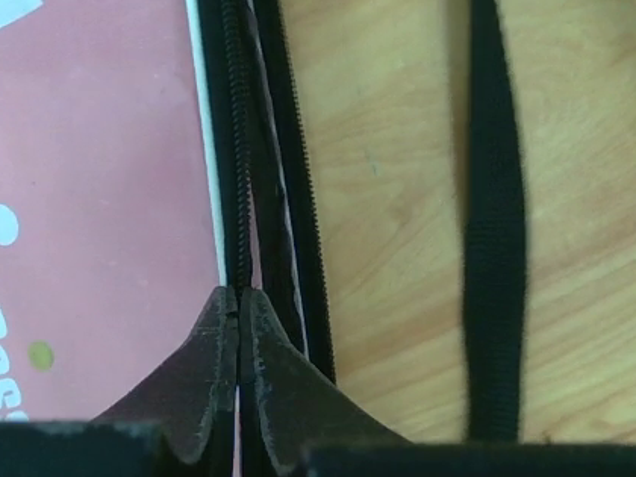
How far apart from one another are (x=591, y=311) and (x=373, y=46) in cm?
10.1

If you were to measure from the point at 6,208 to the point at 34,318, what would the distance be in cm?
3.7

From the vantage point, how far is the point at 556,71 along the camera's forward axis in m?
0.19

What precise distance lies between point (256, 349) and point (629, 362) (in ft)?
0.47

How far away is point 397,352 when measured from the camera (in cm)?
20.7

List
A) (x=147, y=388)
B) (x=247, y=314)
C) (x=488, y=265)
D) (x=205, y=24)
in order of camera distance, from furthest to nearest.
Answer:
1. (x=488, y=265)
2. (x=205, y=24)
3. (x=247, y=314)
4. (x=147, y=388)

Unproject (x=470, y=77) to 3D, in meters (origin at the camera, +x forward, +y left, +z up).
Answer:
(0.194, -0.043, 0.046)

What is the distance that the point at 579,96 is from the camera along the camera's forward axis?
19.4cm

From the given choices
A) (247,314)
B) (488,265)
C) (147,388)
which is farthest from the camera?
(488,265)

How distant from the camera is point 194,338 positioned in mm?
109

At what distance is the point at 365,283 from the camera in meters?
0.20

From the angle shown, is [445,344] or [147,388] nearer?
[147,388]

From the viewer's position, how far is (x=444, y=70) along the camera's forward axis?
0.19m

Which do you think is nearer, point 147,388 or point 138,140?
point 147,388

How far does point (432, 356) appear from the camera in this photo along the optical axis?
0.21 metres

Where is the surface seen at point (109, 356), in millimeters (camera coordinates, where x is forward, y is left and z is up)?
(206, 67, -38)

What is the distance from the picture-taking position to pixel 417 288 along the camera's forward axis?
0.20m

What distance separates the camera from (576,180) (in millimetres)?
198

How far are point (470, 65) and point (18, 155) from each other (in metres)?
0.14

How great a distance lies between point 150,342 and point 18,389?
49mm

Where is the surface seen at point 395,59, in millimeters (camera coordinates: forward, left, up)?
(194, -22, 52)

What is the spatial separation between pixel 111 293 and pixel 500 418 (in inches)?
4.99

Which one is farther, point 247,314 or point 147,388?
point 247,314
